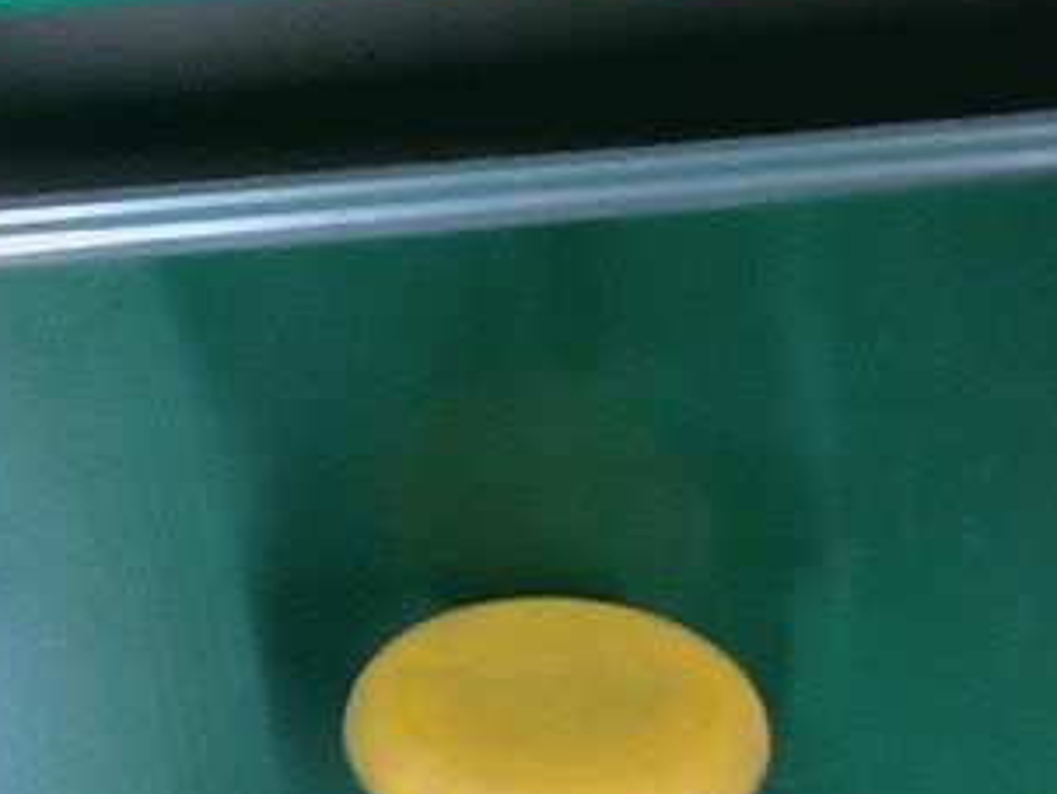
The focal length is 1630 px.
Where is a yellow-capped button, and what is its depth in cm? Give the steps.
Location: (554, 736)
Endpoints: (348, 738), (768, 738)
Apparent span = 768 - 348 = 420 px
Actual span: about 4.1 cm
Depth = focal length * actual span / apparent span = 1630 * 4.1 / 420 = 15.9 cm
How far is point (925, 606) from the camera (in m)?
0.163
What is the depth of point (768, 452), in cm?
15.9
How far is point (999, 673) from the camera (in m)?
0.165
